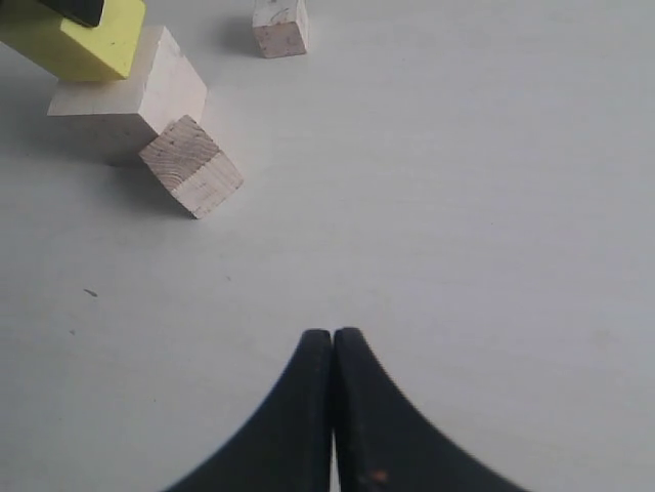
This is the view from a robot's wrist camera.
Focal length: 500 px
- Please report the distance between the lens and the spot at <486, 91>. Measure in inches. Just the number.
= 15.8
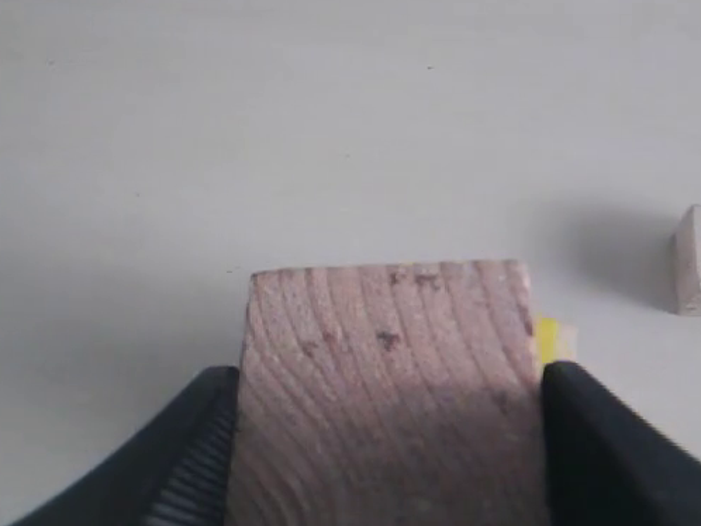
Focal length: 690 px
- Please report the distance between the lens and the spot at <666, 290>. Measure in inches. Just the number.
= 12.9
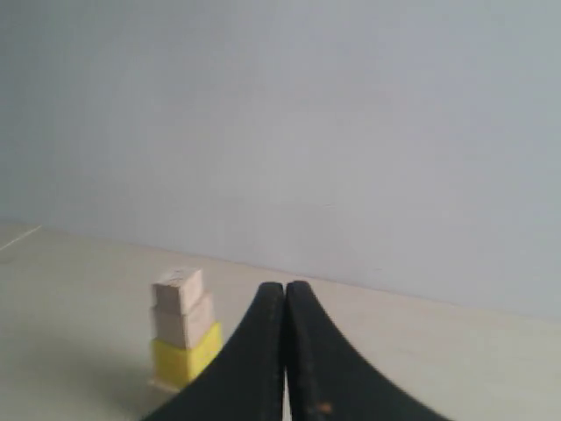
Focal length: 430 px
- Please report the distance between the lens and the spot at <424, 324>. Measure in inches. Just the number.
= 28.0
